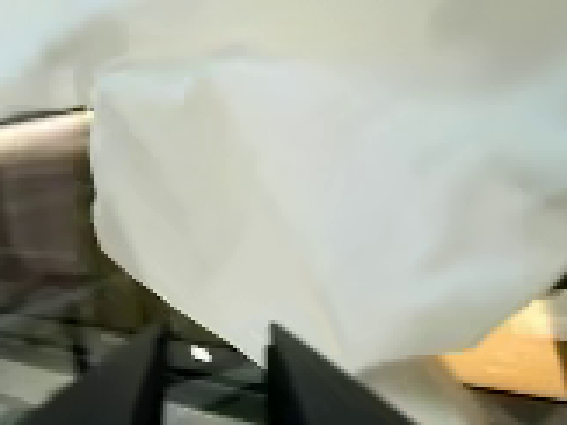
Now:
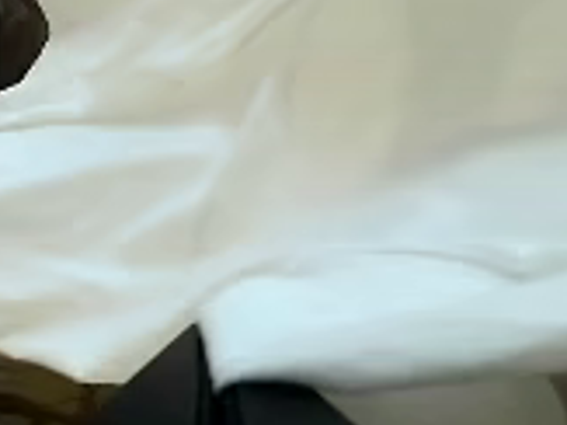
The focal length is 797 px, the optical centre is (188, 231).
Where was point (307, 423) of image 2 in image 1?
on the gripper
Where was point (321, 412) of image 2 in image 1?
on the gripper
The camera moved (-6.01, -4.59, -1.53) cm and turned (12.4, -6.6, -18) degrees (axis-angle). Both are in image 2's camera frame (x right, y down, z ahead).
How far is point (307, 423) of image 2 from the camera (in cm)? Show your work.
In image 1: it moves with the camera, so can't triangulate
Depth by eye ≈ 12.2 cm
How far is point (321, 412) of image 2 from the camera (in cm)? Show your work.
In image 1: it moves with the camera, so can't triangulate
Depth by eye ≈ 12.4 cm
